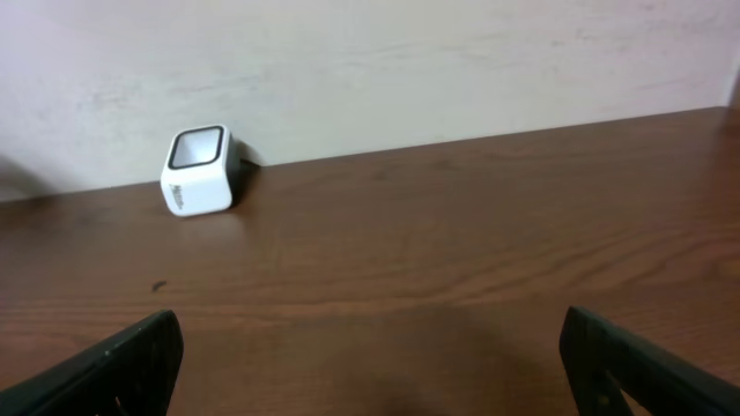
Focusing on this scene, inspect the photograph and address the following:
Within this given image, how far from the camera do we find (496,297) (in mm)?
309

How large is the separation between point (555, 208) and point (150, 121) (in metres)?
0.585

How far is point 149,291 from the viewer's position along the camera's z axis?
38.6 centimetres

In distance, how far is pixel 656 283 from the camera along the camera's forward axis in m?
0.295

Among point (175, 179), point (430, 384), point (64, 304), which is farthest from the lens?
point (175, 179)

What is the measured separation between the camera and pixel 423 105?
0.564m

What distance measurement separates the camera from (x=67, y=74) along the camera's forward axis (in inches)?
21.49

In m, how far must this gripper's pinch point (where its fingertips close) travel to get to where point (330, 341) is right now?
0.218

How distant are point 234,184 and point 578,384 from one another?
50.7 cm

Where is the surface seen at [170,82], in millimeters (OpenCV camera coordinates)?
(-290, -183, 551)

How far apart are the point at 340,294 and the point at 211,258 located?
0.567ft

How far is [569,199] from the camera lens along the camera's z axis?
1.352 ft

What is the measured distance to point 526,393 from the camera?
0.238 m

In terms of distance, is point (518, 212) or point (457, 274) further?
point (518, 212)

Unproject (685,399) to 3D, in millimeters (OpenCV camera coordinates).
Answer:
(53, 32, 61)

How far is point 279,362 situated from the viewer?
28.8 cm

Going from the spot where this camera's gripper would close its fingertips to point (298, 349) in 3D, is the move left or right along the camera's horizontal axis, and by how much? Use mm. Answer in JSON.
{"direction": "left", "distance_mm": 53}

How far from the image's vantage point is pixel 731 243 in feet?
1.052

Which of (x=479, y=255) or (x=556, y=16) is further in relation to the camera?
(x=556, y=16)

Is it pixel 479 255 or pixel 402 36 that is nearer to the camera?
pixel 479 255

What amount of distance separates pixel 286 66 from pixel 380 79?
0.138 meters

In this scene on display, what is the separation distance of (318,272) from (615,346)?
0.314 meters

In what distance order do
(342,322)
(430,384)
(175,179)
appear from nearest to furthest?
(430,384), (342,322), (175,179)

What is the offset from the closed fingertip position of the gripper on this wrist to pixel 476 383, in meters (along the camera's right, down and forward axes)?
(0.074, 0.083, 0.155)

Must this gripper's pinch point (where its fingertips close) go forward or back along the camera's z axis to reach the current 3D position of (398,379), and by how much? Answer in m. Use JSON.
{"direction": "forward", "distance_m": 0.166}

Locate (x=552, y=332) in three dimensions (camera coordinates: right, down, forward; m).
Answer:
(0.136, 0.092, 0.273)

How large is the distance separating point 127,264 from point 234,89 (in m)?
0.282
